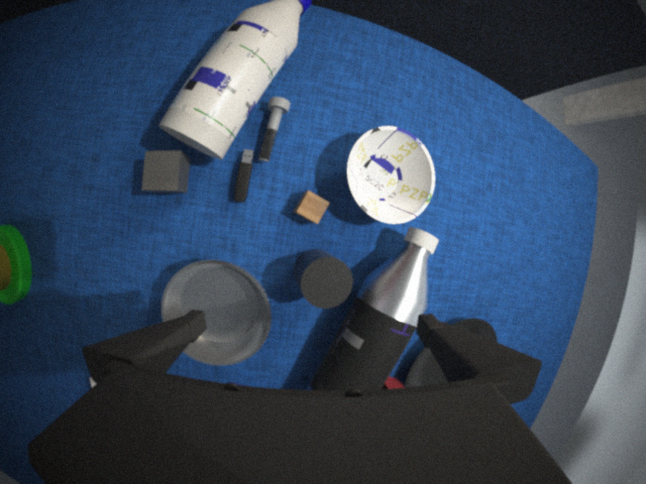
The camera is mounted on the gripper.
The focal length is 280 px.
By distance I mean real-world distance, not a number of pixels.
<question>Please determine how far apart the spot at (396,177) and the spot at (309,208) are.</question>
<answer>94 mm</answer>
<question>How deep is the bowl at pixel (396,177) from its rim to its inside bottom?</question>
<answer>31 mm</answer>
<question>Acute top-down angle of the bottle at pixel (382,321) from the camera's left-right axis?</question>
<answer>63°</answer>
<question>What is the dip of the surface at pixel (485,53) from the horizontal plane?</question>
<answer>90°</answer>
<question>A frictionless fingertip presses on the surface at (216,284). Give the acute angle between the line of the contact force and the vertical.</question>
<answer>0°</answer>
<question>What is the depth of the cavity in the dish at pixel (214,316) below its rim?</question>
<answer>26 mm</answer>
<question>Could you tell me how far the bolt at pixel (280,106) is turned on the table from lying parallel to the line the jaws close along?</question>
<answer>77°</answer>
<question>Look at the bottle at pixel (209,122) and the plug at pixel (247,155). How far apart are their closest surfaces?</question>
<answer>14 mm</answer>
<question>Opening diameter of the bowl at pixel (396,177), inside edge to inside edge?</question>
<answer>78 mm</answer>
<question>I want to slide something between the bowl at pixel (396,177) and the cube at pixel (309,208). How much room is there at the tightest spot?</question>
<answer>21 mm</answer>
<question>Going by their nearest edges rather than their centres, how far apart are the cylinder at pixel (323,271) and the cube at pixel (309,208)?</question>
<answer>24 mm</answer>
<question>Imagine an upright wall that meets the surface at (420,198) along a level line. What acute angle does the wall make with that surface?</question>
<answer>29°</answer>
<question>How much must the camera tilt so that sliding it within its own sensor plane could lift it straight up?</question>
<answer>76°</answer>
